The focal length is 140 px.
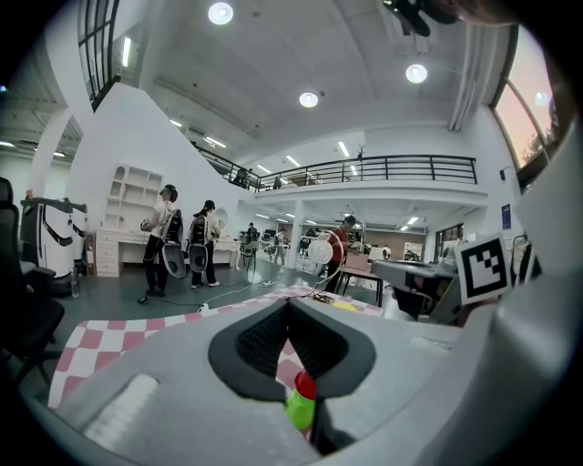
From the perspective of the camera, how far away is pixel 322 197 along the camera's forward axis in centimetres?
401.9

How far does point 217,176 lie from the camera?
125.42 inches

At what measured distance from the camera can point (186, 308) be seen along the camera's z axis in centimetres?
137.1

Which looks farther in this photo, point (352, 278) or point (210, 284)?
point (352, 278)

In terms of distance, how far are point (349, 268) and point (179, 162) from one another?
12.640 feet

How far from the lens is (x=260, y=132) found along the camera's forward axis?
5.834 meters

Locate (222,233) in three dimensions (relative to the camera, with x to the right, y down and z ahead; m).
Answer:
(-1.687, 0.098, 3.456)

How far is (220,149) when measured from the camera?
696.9 cm

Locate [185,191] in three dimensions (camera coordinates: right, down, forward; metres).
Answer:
(-2.212, -0.838, 2.568)

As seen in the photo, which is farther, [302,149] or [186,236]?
[302,149]

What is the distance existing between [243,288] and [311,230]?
2.789 metres

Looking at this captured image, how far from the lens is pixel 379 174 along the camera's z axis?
322.8 cm

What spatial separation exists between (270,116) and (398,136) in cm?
487.2

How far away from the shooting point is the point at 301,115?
4.352 metres

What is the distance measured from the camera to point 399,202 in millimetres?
3111

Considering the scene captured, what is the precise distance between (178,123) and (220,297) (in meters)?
7.874

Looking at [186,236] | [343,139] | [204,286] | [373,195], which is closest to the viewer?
[204,286]
